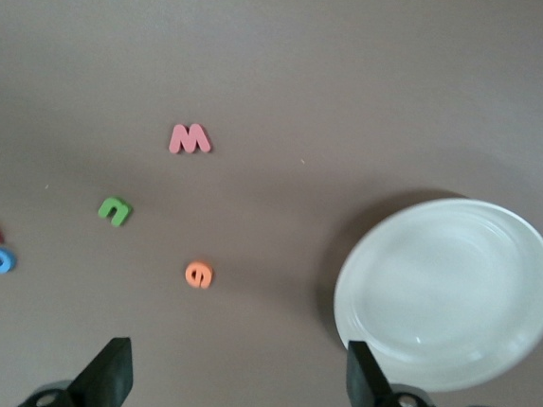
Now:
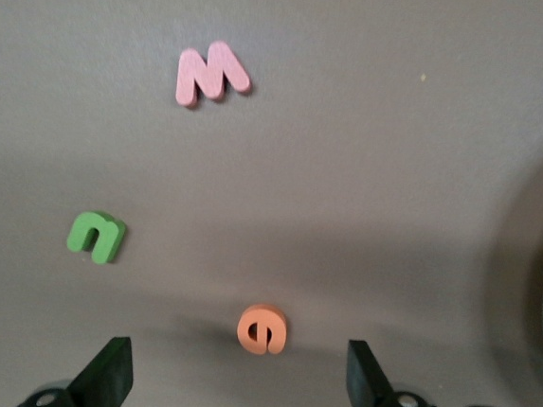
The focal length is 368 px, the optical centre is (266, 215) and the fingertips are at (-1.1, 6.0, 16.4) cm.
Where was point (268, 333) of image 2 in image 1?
[201, 276]
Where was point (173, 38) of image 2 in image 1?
[172, 114]
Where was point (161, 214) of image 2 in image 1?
[153, 205]
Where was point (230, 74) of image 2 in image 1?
[200, 142]
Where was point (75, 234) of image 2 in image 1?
[103, 208]
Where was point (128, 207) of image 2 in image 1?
[135, 198]
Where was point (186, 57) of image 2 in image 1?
[177, 128]
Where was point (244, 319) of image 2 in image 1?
[190, 267]
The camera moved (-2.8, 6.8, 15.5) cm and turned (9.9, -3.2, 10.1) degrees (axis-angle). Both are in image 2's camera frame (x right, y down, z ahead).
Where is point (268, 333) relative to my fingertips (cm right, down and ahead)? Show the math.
In image 1: (201, 276)
Lens distortion: small
Corrected for the turn = (201, 276) rotated by (-9.9, 3.2, -10.1) degrees = (237, 352)
Disparity in x = 237 - 268 = -31 px
Pixels from centre = 237 - 266 = -29 px
Depth = (focal length × move right - pixels from centre × move ahead) / disparity = (368 × (-2.8) - (-29) × 15.5) / (-31) = (-1030.4 - (-449.5)) / (-31) = -580.9 / (-31) = 18.7 cm
Right of the camera = (x - centre x) × depth / focal length = (268 - 266) × 18.7 / 368 = 0.1 cm
Down from the camera = (y - centre y) × depth / focal length = (333 - 215) × 18.7 / 368 = 6.0 cm
From the fingertips = (right, down, depth) - fingertips = (0.1, 6.0, 18.7) - (-1.1, 6.0, 16.4) = (1.2, 0.0, 2.3) cm
Between the fingers? no
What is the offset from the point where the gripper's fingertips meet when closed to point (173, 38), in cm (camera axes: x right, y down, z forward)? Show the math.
In image 1: (172, 114)
Lens distortion: small
Corrected for the turn = (172, 114) rotated by (-9.9, 3.2, -10.1) degrees = (186, 196)
Disparity in y = 196 - 38 = 158 px
Pixels from centre = 196 - 215 = -19 px
Depth = (focal length × move down - pixels from centre × move ahead) / disparity = (368 × 6.8 - (-19) × 15.5) / 158 = (2502.4 - (-294.5)) / 158 = 2796.9 / 158 = 17.7 cm
Right of the camera = (x - centre x) × depth / focal length = (173 - 266) × 17.7 / 368 = -4.5 cm
Down from the camera = (y - centre y) × depth / focal length = (38 - 215) × 17.7 / 368 = -8.5 cm
From the fingertips = (right, down, depth) - fingertips = (-4.5, -8.5, 17.7) - (-1.1, 6.0, 16.4) = (-3.4, -14.5, 1.3) cm
Between the fingers? no
